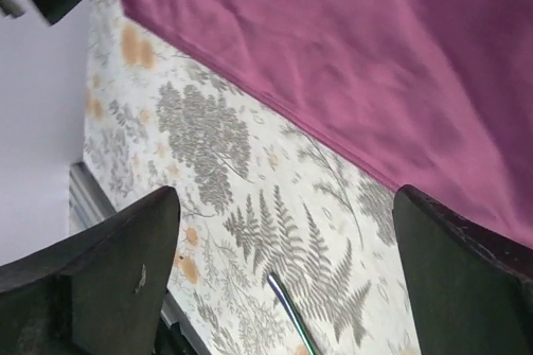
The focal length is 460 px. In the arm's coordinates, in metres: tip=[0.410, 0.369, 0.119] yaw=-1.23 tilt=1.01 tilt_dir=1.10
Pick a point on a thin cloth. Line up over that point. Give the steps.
Thin cloth: at (476, 22)
Where the gripper would land: (456, 140)
Error right in the picture ≈ 0.006 m
Error up in the picture ≈ 0.055 m
Picture right, in the arm's axes = (cos(yaw), sin(yaw)) = (cos(-1.23), sin(-1.23)) = (0.334, -0.942)
Picture up, in the arm's axes = (-sin(yaw), cos(yaw)) = (0.942, 0.334)
Move = error right × picture right + error up × picture up = 0.006 × (0.334, -0.942) + 0.055 × (0.942, 0.334) = (0.054, 0.013) m
Target = tip + move = (0.410, 0.369) + (0.054, 0.013) = (0.464, 0.382) m
Length of the move = √(0.054² + 0.013²) = 0.056 m
Lined up already (within 0.02 m)? 0.056 ≥ 0.02, so no
